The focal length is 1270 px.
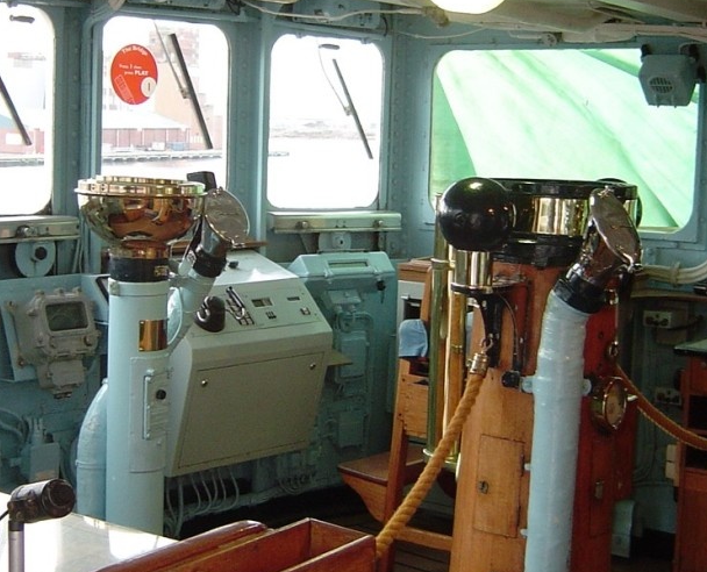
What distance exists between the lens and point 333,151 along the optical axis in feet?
22.9

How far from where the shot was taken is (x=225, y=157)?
634 centimetres

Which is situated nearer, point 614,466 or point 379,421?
point 614,466

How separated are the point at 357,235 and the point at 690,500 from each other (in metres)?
2.35

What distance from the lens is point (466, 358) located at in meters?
4.03

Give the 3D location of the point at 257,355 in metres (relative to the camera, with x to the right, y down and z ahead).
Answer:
(-0.43, 0.31, 5.62)

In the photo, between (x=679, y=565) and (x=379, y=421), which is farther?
(x=379, y=421)

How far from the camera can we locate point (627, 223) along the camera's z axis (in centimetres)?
350

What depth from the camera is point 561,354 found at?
358 centimetres

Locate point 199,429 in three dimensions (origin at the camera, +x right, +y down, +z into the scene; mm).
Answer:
(-675, 629, 5544)

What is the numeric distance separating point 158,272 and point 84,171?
62.5 inches

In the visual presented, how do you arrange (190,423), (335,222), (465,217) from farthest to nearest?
(335,222) → (190,423) → (465,217)

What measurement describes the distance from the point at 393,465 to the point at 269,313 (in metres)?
0.91

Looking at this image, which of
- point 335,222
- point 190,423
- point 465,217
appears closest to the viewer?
point 465,217

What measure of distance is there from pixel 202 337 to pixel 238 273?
25.1 inches

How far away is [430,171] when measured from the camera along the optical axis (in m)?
7.23

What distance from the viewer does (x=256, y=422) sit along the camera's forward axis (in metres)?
5.81

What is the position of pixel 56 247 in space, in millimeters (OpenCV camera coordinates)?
(-1303, -171, 5518)

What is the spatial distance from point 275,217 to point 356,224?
0.55m

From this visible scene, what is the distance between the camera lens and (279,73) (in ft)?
21.7

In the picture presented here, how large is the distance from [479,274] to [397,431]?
1.95 meters

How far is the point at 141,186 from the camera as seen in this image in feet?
13.2

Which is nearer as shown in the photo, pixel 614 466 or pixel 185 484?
pixel 614 466
